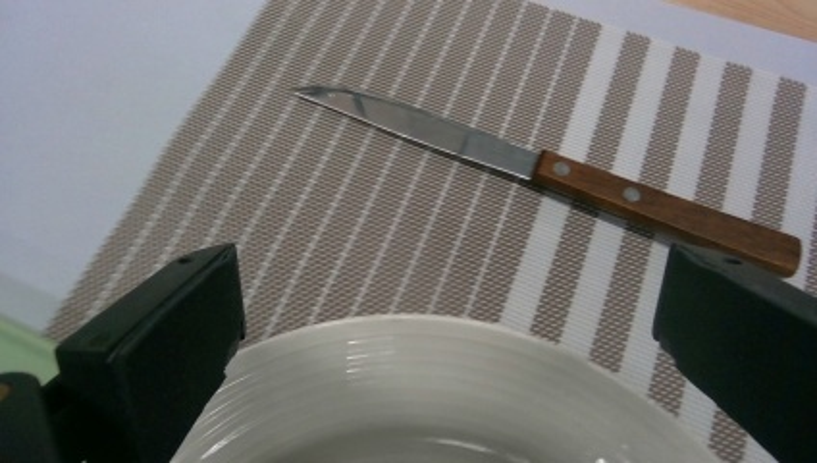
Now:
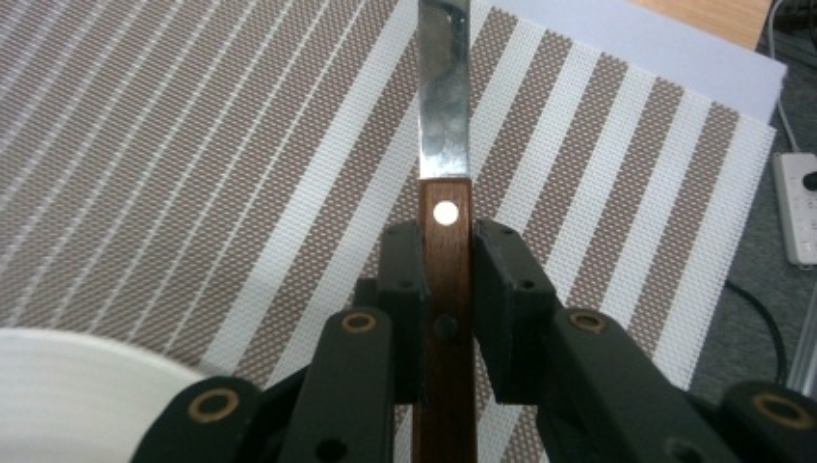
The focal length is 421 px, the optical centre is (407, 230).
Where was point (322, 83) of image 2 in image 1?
[546, 113]
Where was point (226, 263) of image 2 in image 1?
[492, 267]
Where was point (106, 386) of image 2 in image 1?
[476, 361]
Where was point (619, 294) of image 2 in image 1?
out of view
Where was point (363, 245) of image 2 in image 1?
[610, 246]
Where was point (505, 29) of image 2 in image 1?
[690, 63]
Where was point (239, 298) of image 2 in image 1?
[510, 297]
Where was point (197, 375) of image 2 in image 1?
[558, 346]
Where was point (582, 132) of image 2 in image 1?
[778, 142]
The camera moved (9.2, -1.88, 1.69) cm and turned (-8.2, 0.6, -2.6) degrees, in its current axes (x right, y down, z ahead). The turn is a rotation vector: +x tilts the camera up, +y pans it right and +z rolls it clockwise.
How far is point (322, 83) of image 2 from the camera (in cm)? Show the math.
Same point in image 1: (546, 113)
Lens distortion: small
Without the rotation = (546, 113) rotated by (8.2, -0.6, 2.6) degrees = (555, 52)
Disparity in x = 555 - 322 = 233 px
Pixels from centre = 555 - 407 = 148 px
Depth = (focal length × move right - pixels from centre × move ahead) / disparity = (421 × 9.2 - 148 × 1.69) / 233 = (3873.2 - 250.12) / 233 = 3623.08 / 233 = 15.5 cm
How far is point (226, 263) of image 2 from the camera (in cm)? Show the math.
Same point in image 1: (492, 267)
Lens distortion: small
Without the rotation = (492, 267) rotated by (8.2, -0.6, 2.6) degrees = (487, 210)
Disparity in x = 487 - 226 = 261 px
Pixels from centre = 487 - 407 = 80 px
Depth = (focal length × move right - pixels from centre × move ahead) / disparity = (421 × 9.2 - 80 × 1.69) / 261 = (3873.2 - 135.2) / 261 = 3738 / 261 = 14.3 cm
